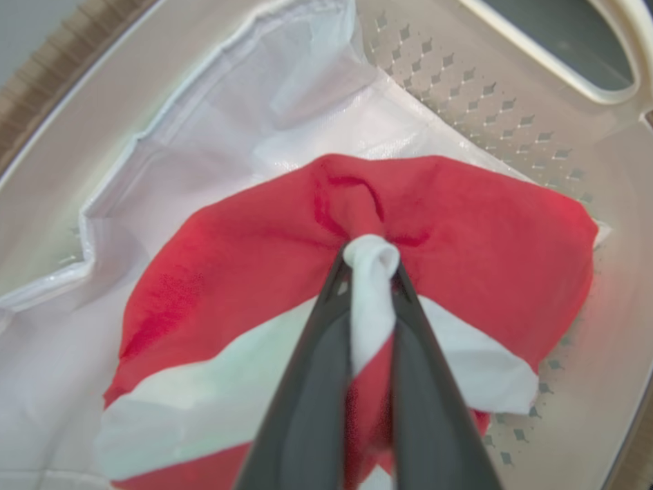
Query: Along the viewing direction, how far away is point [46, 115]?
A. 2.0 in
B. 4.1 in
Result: B
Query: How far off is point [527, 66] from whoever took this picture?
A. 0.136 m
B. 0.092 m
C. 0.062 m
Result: A
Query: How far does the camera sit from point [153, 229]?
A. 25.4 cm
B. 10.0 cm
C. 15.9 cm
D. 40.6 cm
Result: C
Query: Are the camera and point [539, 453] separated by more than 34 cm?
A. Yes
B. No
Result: B
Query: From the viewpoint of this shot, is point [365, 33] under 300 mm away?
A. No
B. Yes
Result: B
